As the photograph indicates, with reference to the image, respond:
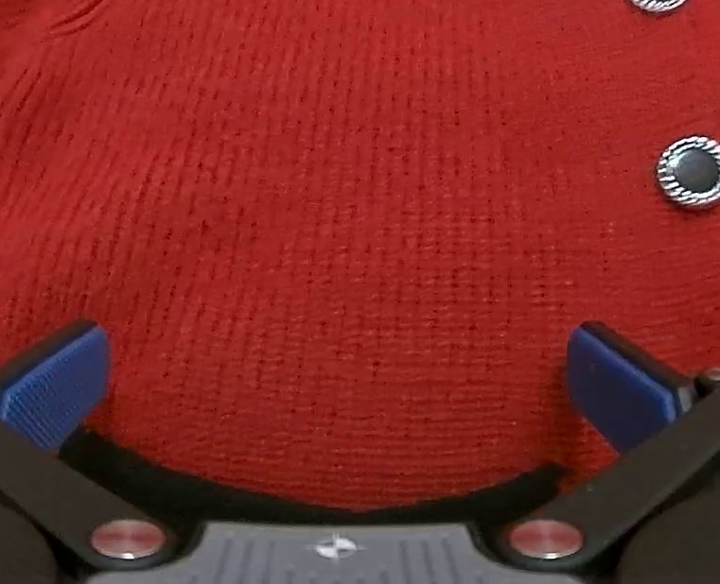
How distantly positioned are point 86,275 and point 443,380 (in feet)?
0.30

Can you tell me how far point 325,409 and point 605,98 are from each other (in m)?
0.12

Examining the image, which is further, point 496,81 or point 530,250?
point 496,81

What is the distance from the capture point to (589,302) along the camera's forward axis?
16.7cm

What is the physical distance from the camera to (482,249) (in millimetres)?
173

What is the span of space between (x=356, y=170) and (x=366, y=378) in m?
0.06

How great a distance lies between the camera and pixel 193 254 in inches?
6.92

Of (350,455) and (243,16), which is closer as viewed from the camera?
(350,455)

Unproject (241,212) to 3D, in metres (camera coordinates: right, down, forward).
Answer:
(-0.031, -0.021, 0.182)

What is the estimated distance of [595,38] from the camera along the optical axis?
0.20 m

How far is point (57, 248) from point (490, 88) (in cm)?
12.6

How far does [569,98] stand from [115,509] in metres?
0.17

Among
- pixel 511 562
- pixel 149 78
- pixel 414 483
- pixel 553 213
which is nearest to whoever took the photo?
pixel 511 562

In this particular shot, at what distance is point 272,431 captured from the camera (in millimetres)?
161

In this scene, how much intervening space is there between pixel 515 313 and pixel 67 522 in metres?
0.12

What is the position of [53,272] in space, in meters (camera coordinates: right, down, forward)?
(-0.077, -0.003, 0.167)

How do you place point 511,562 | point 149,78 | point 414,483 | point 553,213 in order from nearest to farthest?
point 511,562 → point 414,483 → point 553,213 → point 149,78

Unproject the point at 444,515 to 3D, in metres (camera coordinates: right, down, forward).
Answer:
(0.019, 0.050, 0.152)

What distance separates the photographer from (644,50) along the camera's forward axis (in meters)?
0.20

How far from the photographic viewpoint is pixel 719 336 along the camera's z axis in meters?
0.16

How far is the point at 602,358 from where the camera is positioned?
0.13 meters

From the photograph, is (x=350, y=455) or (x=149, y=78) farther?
(x=149, y=78)

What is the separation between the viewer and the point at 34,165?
0.612ft
